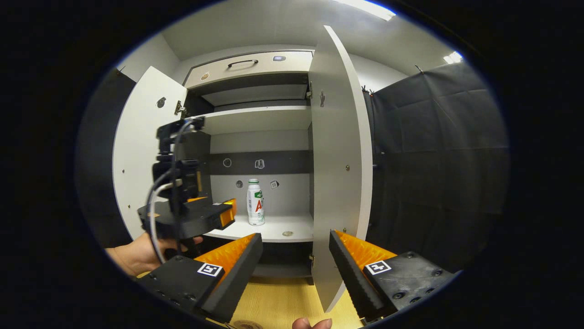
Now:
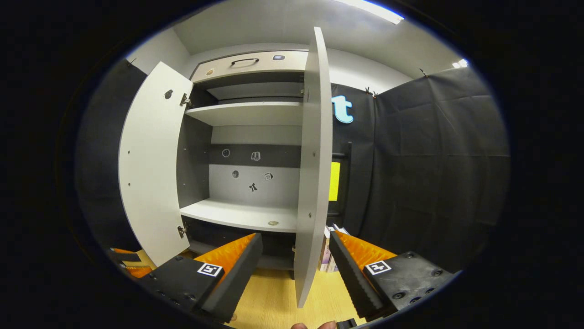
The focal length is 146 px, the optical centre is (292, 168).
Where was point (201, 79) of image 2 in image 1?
[196, 84]
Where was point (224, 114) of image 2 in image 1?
[224, 121]
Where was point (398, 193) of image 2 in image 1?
[403, 190]
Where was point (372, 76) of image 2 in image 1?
[367, 74]
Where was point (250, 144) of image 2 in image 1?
[253, 152]
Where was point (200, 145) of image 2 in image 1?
[198, 155]
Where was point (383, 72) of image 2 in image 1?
[379, 70]
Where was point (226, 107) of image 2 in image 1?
[226, 114]
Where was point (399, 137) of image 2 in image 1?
[400, 134]
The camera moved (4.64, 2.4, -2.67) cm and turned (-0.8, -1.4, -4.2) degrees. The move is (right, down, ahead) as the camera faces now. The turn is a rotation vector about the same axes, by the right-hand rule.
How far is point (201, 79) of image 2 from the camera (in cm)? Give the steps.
In image 1: (196, 84)
Lens distortion: too large to triangulate
Estimated depth ~ 40.5 cm
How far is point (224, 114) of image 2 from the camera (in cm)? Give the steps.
In image 1: (224, 121)
Lens distortion: too large to triangulate
Estimated depth ~ 50.4 cm
